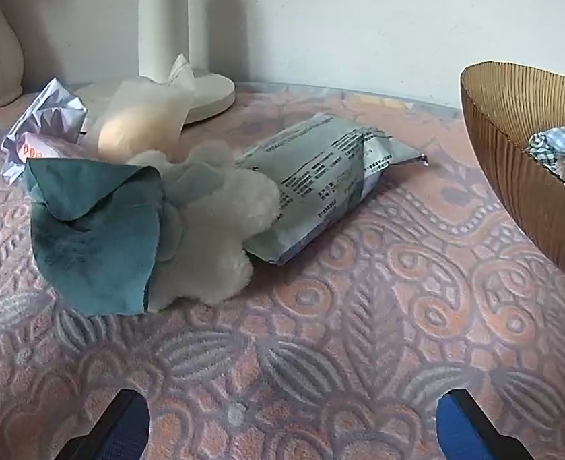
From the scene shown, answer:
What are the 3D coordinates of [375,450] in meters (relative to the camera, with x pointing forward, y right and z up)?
(0.128, 0.033, -0.076)

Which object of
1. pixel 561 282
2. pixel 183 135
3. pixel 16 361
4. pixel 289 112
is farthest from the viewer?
pixel 289 112

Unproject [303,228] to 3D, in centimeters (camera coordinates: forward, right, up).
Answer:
(19.6, 1.0, 0.0)

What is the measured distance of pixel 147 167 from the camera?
174 millimetres

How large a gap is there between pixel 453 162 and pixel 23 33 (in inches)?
20.46

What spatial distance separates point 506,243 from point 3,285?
0.280m

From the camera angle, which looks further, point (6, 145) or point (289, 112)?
point (289, 112)

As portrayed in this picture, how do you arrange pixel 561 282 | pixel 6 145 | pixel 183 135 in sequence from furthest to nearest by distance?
pixel 183 135 > pixel 6 145 > pixel 561 282

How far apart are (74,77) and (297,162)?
39.5 cm

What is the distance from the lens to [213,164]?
0.183 metres

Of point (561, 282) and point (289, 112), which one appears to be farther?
point (289, 112)

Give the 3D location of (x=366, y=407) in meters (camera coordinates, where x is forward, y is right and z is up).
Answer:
(0.141, 0.031, -0.065)

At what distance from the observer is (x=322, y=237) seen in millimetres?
214

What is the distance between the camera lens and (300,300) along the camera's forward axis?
0.596ft

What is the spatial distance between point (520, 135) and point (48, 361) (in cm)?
34.7

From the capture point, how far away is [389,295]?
0.185 m

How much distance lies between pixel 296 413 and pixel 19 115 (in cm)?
38.0

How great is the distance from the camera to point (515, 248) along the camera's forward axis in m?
0.213

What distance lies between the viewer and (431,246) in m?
0.213

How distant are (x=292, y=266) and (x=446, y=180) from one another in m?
0.134

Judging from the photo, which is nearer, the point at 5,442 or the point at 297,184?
the point at 5,442

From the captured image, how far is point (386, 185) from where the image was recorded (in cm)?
25.4

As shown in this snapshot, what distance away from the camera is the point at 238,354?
15.9 cm
